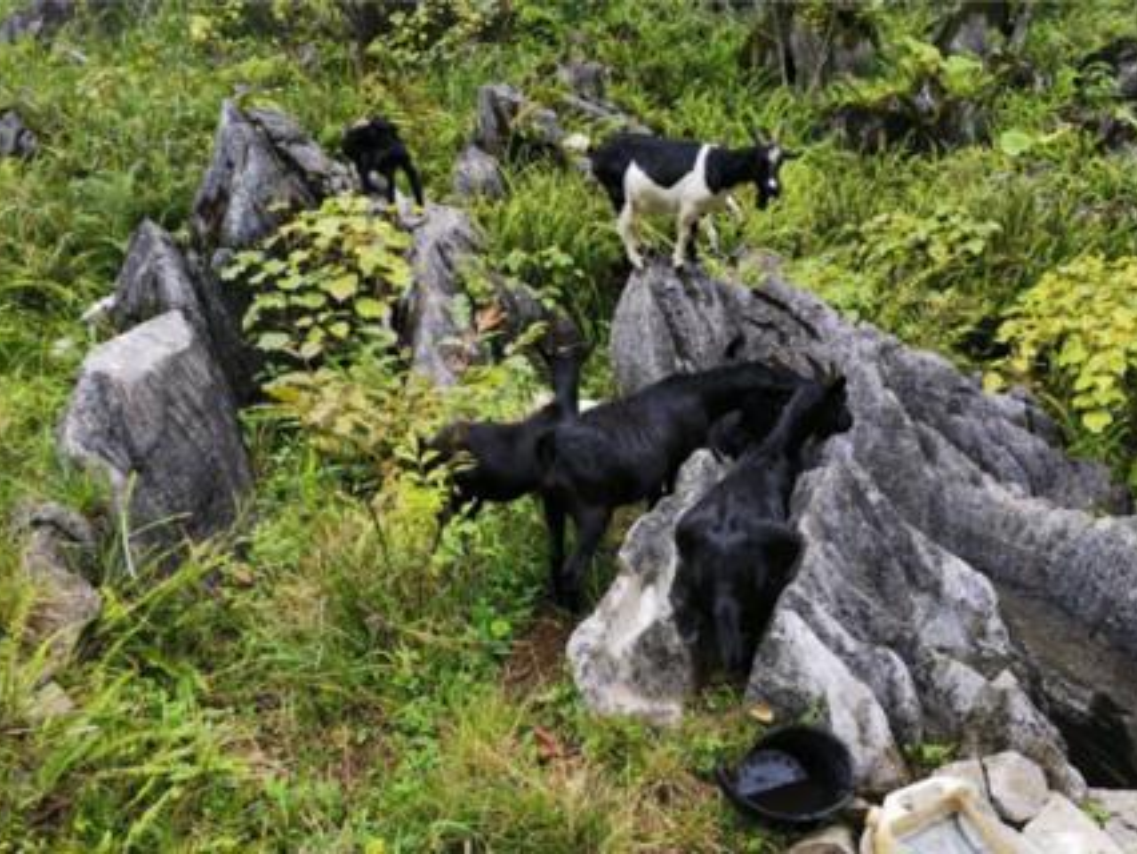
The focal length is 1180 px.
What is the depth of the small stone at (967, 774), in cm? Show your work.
Endpoints: (932, 772), (988, 797)
Real size: about 21.0 cm
Size in the image = sqrt((988 - 932)^2 + (797 - 772)^2) = 61 px
Distance from the camera = focal length * real size / size in the image = 1180 * 21.0 / 61 = 406.2 cm
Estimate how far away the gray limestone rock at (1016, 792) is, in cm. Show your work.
Endpoints: (1000, 752), (1022, 825)
Real size: about 25.9 cm
Size in the image = sqrt((1022 - 1000)^2 + (825 - 752)^2) = 76 px
Distance from the camera = focal length * real size / size in the image = 1180 * 25.9 / 76 = 402.1 cm
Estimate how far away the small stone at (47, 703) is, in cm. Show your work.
Endpoints: (28, 703), (73, 703)
Real size: about 15.7 cm
Size in the image = 73 - 28 = 45 px
Distance from the camera = focal length * real size / size in the image = 1180 * 15.7 / 45 = 411.7 cm
